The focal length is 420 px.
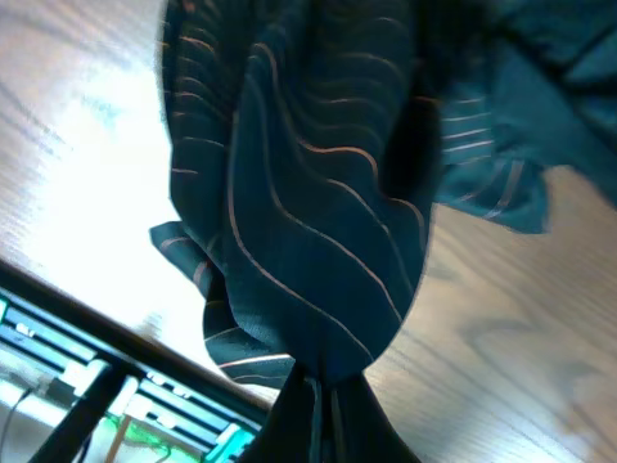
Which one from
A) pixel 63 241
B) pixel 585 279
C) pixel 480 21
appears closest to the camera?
pixel 480 21

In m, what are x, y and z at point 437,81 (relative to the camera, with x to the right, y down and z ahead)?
(0.081, -0.094, 0.257)

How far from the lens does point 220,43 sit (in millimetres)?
253

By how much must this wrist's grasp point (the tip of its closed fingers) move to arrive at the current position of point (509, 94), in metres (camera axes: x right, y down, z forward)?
(0.122, -0.119, 0.157)

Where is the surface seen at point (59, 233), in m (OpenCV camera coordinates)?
(-0.203, 0.002, 0.345)

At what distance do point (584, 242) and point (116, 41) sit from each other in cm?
37.0

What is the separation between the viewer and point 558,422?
0.37 metres

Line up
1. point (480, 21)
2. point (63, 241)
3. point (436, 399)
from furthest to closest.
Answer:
point (436, 399) → point (63, 241) → point (480, 21)

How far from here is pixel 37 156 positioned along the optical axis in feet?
1.06

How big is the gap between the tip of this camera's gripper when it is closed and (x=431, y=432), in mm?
349

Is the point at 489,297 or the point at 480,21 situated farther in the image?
the point at 489,297

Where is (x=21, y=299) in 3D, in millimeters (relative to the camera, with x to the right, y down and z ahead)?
(-236, 56, 349)

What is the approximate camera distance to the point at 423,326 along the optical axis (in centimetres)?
34.7

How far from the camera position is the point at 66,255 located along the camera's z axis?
35.3 cm

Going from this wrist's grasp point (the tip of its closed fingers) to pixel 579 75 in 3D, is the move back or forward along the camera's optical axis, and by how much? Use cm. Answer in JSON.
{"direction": "forward", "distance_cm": 14.9}

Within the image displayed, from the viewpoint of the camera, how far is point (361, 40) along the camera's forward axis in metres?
0.24

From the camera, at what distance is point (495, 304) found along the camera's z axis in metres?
0.33

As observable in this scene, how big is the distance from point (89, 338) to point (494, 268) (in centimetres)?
33.8

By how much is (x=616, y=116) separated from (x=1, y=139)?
426 millimetres

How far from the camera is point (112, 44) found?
0.29 meters

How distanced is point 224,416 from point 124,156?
23.8 cm

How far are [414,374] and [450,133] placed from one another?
0.21 meters

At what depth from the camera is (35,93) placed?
0.31m

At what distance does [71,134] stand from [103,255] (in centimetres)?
9.9

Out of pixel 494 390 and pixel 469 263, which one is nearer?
pixel 469 263

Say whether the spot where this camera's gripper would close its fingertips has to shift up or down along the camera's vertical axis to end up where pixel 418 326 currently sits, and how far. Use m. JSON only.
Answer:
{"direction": "down", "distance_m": 0.045}
